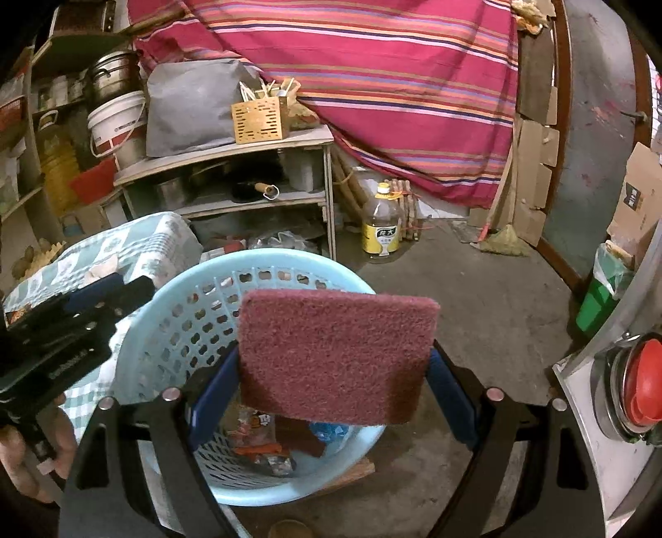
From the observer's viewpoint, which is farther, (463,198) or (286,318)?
(463,198)

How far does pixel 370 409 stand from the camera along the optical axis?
100 mm

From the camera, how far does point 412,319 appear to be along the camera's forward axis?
0.098 meters

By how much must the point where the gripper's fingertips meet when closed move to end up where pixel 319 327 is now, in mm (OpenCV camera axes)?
(-6, -14, -29)

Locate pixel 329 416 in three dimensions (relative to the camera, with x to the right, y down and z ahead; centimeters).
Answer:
(-0.1, 6.5, 10.1)

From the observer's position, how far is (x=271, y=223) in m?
1.027

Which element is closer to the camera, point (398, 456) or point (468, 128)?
point (398, 456)

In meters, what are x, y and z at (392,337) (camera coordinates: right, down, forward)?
(0.025, 0.027, 0.099)

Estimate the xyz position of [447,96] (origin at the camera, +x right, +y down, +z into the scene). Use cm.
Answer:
(51.2, -77.4, 84.5)

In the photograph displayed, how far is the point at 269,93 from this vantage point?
61.0 centimetres

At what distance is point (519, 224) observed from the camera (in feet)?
3.783

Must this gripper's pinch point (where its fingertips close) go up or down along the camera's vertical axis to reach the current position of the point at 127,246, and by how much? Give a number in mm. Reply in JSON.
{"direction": "up", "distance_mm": 84}

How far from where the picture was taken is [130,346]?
175mm

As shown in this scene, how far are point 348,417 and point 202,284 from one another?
0.232 m

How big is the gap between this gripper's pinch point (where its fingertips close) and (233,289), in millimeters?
203

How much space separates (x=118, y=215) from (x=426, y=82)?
1.314 m

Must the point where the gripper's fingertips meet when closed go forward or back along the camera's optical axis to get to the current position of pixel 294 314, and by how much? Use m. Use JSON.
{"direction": "back", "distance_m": 0.028}

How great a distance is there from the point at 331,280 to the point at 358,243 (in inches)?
36.97

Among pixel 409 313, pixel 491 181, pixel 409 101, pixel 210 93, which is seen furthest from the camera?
pixel 491 181

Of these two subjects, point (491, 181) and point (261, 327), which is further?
point (491, 181)

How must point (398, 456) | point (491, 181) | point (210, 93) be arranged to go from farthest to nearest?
1. point (491, 181)
2. point (210, 93)
3. point (398, 456)

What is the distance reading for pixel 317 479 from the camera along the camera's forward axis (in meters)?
0.110

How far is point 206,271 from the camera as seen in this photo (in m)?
0.265

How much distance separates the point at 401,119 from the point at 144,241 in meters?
1.027

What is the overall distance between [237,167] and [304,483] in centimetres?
107.5

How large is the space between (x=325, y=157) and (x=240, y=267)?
20.11 inches

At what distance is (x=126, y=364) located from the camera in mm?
160
